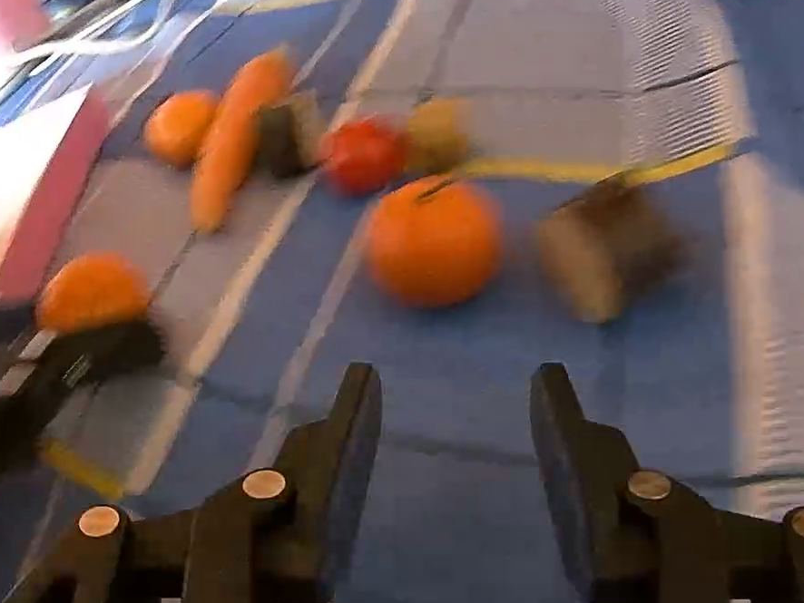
Q1. Which side edge of the image is the carrot not nearer to than the tomato at [363, 155], right or left?
A1. right

Q2. Setting something down next to the tomato at [363, 155] but not between the carrot and the tomato at [363, 155], which side of the tomato at [363, 155] should it go, right or left?
A2. right

